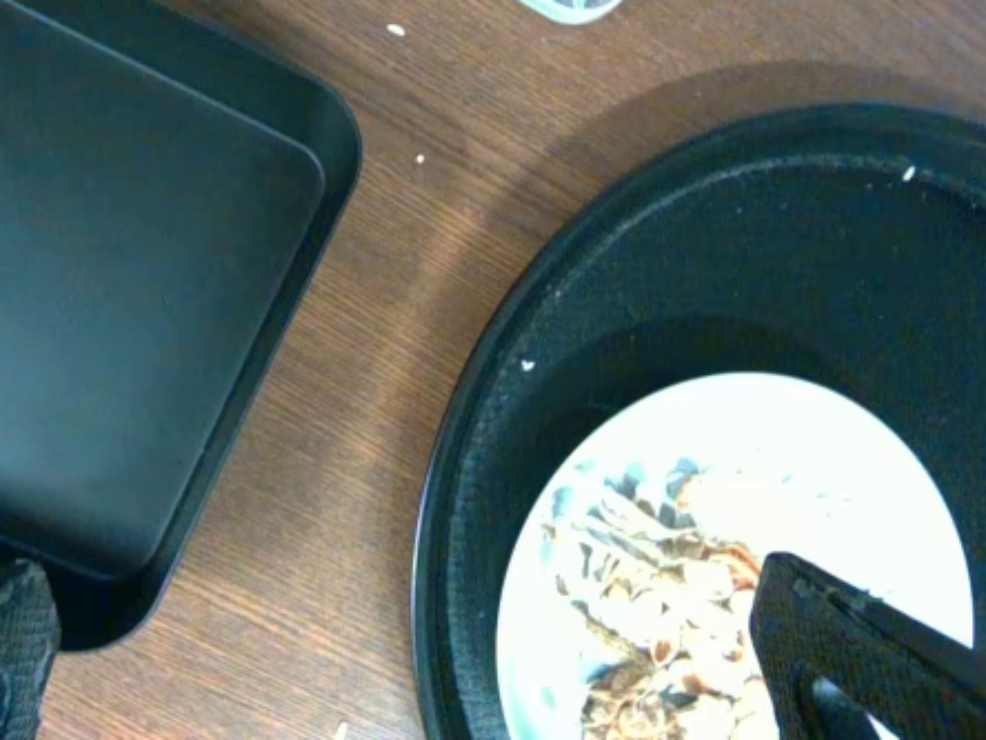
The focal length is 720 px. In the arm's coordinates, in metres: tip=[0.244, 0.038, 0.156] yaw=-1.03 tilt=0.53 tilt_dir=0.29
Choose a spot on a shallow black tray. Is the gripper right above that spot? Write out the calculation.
Shallow black tray: at (25, 181)
Spot straight below the gripper: (338, 461)
Gap right in the picture ≈ -0.109 m
Gap up in the picture ≈ 0.096 m
Picture right, in the arm's axes = (cos(yaw), sin(yaw)) = (cos(-1.03), sin(-1.03)) = (0.515, -0.857)
Picture up, in the arm's axes = (-sin(yaw), cos(yaw)) = (0.857, 0.515)
Move = gap right · picture right + gap up · picture up = -0.109 · (0.515, -0.857) + 0.096 · (0.857, 0.515) = (0.026, 0.143) m
Goal = tip + move = (0.244, 0.038) + (0.026, 0.143) = (0.270, 0.181) m
Length of the move = √(0.026² + 0.143²) = 0.145 m
Lined up (within 0.02 m)? 0.145 ≥ 0.02, so no
